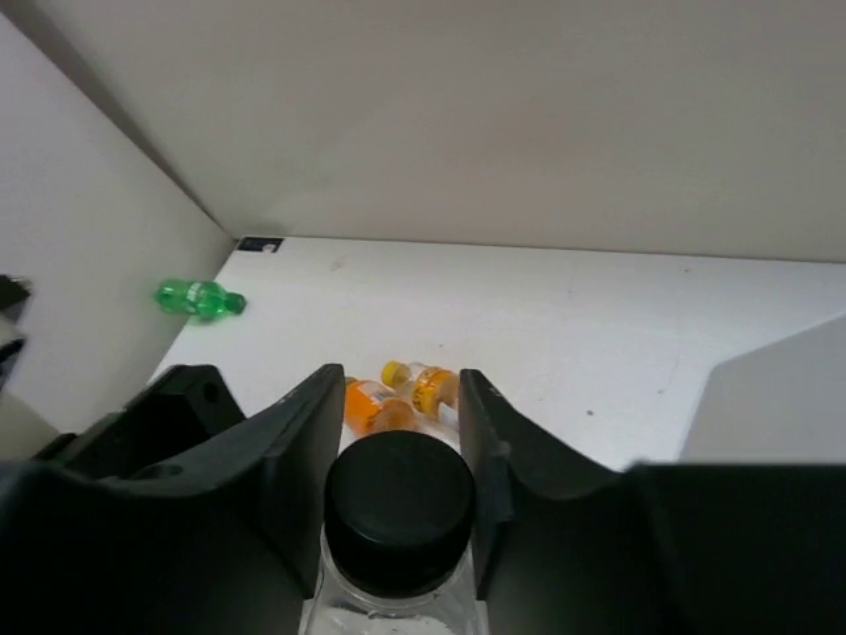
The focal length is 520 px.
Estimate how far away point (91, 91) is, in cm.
79.1
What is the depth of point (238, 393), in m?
0.780
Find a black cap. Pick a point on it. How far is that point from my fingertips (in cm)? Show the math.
Where the fingertips would meet: pixel (401, 383), depth ≈ 14.9 cm
Black cap: pixel (401, 492), depth ≈ 10.8 cm
Forward = object depth − fingertip depth = 10.8 − 14.9 = -4.1 cm
Right of the fingertips ≈ 0.2 cm
Down from the fingertips ≈ 1.8 cm
Distance = √(forward² + right² + down²) = √((-4.1)² + 0.2² + 1.8²) = 4.5 cm
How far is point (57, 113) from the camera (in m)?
0.756
